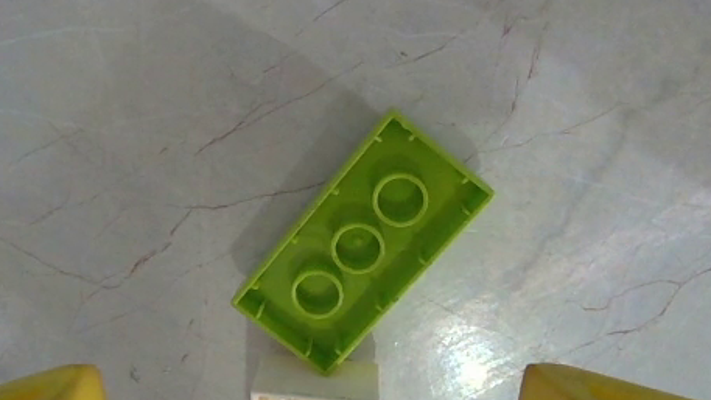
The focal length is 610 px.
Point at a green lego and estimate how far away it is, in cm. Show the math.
Location: (385, 218)
Opposite edges: (283, 341), (442, 152)
Size in the image = sqrt((442 - 283)^2 + (341 - 152)^2) = 247 px
Physical size ≈ 6.2 cm
Depth = focal length * physical size / size in the image = 610 * 6.2 / 247 = 15.3 cm
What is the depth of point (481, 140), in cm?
15.2
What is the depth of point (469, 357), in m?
0.166
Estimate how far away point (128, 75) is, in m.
0.158
